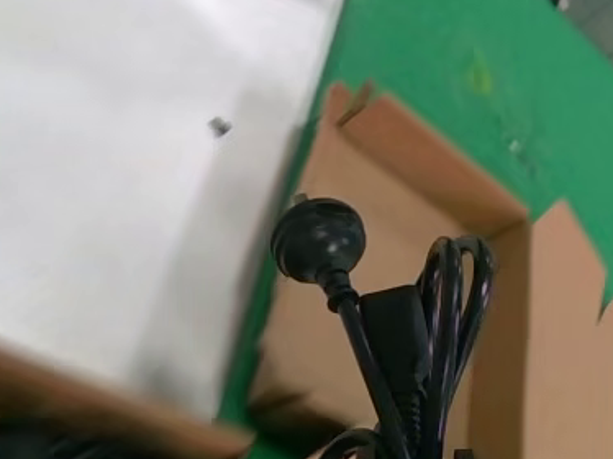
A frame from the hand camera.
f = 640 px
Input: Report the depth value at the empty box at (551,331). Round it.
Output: ~50 centimetres.
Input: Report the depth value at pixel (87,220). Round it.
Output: ~37 centimetres.
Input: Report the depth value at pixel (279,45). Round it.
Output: ~52 centimetres.
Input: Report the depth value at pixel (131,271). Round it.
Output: ~37 centimetres.
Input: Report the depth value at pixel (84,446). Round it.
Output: ~29 centimetres.
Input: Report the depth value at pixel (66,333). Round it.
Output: ~33 centimetres.
